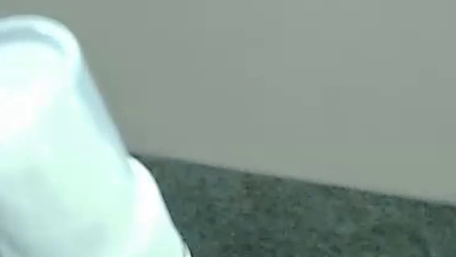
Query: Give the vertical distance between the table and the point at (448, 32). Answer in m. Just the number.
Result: 0.107
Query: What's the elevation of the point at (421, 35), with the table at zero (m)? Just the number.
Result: 0.104
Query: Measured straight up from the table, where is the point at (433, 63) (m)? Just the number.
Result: 0.090
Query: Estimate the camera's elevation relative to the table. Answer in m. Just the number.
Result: 0.225
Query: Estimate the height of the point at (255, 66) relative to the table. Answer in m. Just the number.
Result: 0.074
